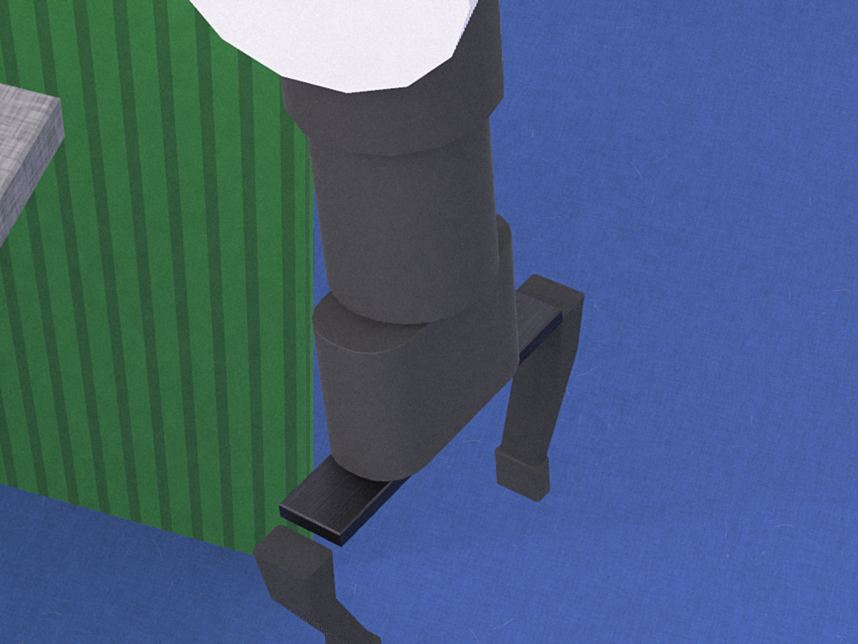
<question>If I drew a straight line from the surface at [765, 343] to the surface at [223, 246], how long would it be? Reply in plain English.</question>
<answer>Roughly 68 cm.</answer>
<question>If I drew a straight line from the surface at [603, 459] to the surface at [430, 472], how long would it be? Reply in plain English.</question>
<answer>Roughly 16 cm.</answer>
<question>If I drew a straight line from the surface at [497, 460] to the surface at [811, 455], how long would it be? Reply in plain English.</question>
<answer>Roughly 132 cm.</answer>
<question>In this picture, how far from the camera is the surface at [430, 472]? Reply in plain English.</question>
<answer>Around 200 cm.</answer>
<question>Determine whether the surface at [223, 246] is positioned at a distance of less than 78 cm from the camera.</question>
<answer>No.</answer>
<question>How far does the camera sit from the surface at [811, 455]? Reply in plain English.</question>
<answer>It's about 203 cm away.</answer>
